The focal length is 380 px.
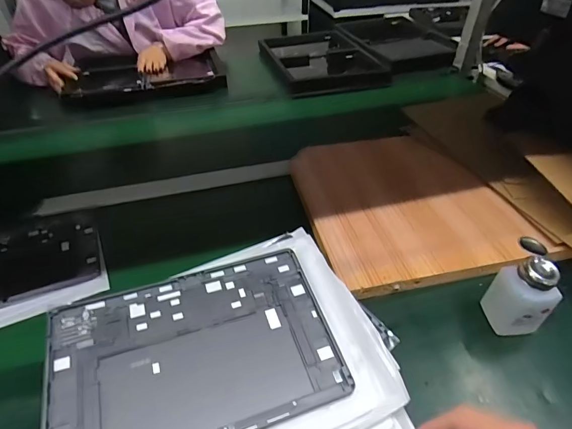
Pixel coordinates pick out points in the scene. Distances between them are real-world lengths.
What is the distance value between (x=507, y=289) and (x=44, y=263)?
65.2cm

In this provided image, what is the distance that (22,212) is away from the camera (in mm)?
662

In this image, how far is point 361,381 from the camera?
0.34 m

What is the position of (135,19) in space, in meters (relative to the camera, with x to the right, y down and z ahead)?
(-0.455, -0.591, 1.145)

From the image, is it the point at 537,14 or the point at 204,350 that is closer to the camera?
the point at 204,350

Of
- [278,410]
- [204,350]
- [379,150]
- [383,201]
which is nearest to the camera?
[278,410]

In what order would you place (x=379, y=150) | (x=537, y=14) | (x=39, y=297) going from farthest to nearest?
(x=537, y=14)
(x=379, y=150)
(x=39, y=297)

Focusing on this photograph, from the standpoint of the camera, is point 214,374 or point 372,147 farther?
point 372,147

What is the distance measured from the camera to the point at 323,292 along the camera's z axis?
0.40 metres

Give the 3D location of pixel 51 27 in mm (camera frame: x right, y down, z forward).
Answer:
(-697, -555, 1121)

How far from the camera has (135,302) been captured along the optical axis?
0.39 m

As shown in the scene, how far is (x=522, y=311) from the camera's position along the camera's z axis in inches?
17.48

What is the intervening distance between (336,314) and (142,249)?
1.188ft

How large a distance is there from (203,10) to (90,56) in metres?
0.37

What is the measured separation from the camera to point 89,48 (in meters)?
1.14

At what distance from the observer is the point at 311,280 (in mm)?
413

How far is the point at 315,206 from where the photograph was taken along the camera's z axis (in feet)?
2.06

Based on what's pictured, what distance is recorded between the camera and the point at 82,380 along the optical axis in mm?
332

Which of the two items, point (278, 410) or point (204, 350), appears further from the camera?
point (204, 350)

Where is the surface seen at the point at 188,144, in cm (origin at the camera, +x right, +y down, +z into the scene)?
(-27.8, -19.9, 108.0)

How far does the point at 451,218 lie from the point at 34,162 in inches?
28.55

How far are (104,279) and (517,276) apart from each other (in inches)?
21.82

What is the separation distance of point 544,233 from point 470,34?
766mm
